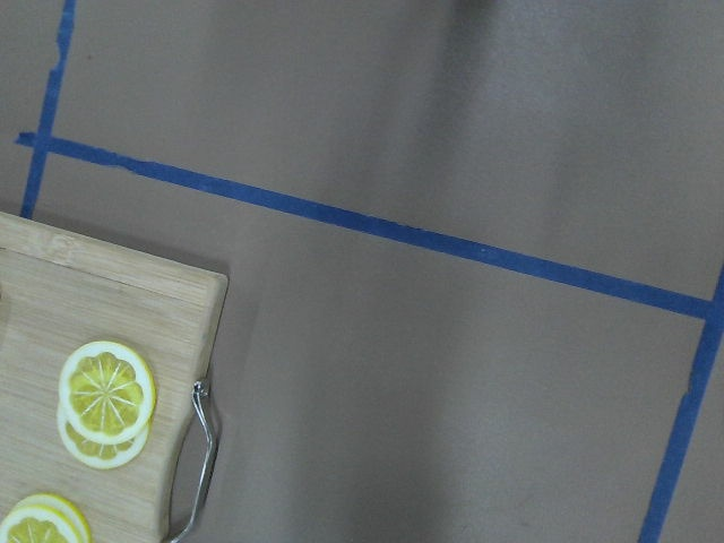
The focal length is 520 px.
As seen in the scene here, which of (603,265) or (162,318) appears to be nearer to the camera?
(603,265)

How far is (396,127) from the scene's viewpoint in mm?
286

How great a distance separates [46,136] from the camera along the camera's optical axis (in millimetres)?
321

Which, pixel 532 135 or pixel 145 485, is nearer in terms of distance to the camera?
pixel 532 135

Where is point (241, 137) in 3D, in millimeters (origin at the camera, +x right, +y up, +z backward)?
(-70, 76, -300)

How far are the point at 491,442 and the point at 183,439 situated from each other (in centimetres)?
17.4

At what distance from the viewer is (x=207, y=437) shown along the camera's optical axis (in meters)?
0.301

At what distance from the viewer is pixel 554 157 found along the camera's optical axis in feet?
0.896

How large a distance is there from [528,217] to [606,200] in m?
0.040

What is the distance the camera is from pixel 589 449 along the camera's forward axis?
27.5cm

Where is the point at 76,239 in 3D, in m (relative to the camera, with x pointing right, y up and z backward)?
(-0.166, 0.018, -0.302)

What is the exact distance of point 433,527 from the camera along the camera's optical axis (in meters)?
0.290

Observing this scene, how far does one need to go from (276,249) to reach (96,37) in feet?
0.556

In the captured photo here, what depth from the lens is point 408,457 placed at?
0.291 metres

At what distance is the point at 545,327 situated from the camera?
0.277 m

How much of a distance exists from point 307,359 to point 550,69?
204 mm

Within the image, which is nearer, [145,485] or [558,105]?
[558,105]

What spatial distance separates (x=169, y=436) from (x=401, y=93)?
23.0 centimetres

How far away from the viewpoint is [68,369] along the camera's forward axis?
0.969ft

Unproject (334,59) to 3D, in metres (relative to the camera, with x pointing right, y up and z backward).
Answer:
(-0.016, 0.117, -0.290)

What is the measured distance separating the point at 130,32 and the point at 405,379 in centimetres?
25.9
